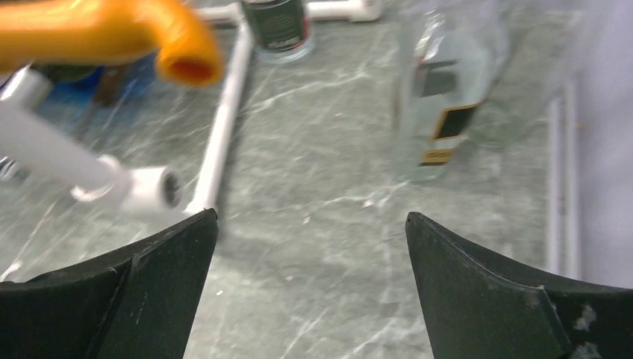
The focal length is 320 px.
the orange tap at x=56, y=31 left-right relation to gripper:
left
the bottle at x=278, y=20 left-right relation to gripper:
left
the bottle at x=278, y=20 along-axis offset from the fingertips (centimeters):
34.4
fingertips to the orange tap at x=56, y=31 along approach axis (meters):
0.025
